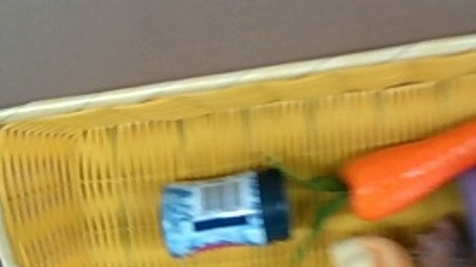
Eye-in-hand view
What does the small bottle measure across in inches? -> Somewhere near 1.7 inches.
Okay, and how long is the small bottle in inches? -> It's about 3.1 inches long.
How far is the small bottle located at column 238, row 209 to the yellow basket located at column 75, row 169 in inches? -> Straight line: 4.6 inches.
